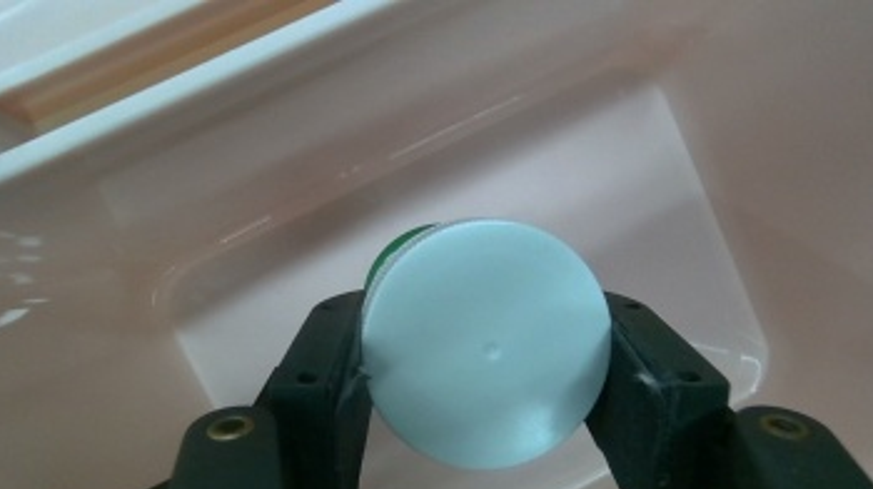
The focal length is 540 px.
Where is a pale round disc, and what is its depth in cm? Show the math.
Pixel: (485, 313)
Opposite edges: (362, 344), (609, 344)
Size in pixels = 609 - 362 = 247 px
Actual size ≈ 4.0 cm
Distance = focal length * actual size / size in pixels = 540 * 4.0 / 247 = 8.7 cm
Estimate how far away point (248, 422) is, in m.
0.070
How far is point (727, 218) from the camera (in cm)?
20.7
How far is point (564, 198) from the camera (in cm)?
20.4
